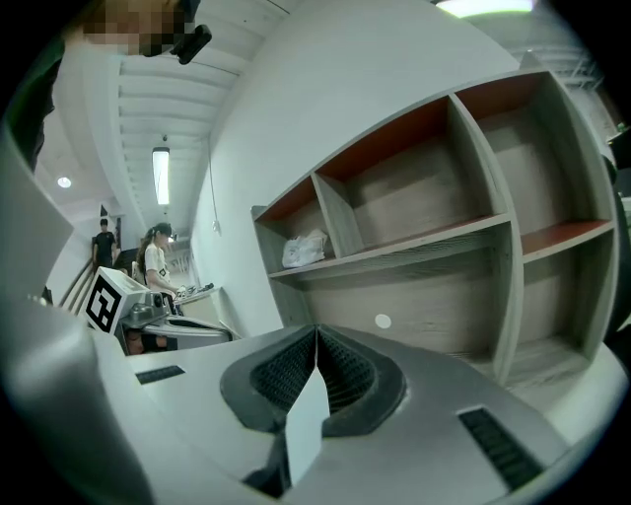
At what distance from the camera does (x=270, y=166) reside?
0.64 meters

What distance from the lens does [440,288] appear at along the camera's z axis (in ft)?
0.97

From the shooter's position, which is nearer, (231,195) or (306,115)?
(306,115)

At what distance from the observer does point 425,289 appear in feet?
1.05

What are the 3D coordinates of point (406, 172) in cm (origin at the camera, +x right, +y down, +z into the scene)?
(21.8, -19.3, 30.2)

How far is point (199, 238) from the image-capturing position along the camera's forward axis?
7.332 feet

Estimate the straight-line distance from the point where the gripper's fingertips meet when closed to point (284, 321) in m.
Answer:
0.47

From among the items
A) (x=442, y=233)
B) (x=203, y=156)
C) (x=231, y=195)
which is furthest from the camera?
(x=203, y=156)

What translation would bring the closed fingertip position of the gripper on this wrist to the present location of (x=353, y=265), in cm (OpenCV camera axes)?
(11.6, -1.4, 31.8)

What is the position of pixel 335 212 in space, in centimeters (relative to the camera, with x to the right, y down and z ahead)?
(4.6, -9.2, 33.8)

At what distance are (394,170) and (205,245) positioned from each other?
2.43 meters

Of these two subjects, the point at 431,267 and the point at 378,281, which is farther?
the point at 378,281

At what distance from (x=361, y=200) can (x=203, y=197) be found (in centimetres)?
218.4

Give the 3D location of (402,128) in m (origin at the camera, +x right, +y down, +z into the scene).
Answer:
(0.165, -0.236, 0.212)

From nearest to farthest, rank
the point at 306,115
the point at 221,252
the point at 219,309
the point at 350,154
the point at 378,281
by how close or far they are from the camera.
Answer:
the point at 350,154 → the point at 378,281 → the point at 306,115 → the point at 221,252 → the point at 219,309

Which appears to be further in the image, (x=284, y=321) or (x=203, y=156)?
(x=203, y=156)

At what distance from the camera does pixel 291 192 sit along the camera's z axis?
1.280 ft

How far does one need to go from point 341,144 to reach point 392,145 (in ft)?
0.61

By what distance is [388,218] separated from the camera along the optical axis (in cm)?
35.3

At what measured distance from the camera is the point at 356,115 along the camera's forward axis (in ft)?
1.13

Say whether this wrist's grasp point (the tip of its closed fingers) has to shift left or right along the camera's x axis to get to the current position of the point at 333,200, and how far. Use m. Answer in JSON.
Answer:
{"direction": "right", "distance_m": 0.050}

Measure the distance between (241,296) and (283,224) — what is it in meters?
0.94

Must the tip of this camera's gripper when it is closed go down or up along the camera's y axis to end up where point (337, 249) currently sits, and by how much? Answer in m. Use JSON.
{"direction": "up", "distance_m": 0.060}

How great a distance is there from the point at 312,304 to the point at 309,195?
413 mm

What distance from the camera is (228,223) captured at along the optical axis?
111.2 centimetres

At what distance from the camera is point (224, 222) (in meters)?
1.19

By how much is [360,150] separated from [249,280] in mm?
1005
